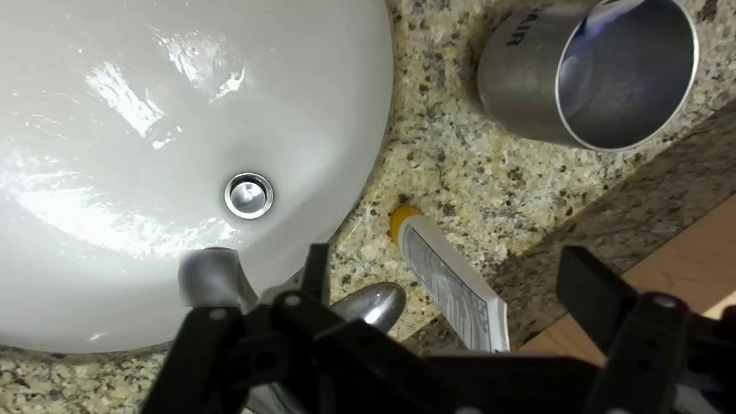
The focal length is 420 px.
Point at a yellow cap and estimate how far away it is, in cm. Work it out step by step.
Location: (405, 211)
Opposite edges: (391, 233), (411, 207)
Apparent size = √((411 - 391)² + (233 - 207)²) = 33 px
Physical size ≈ 2.5 cm
Depth = focal length · physical size / apparent size = 420 · 2.5 / 33 = 31.8 cm
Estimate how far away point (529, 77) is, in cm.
22.1
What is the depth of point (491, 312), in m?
0.181
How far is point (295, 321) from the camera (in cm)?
10.6
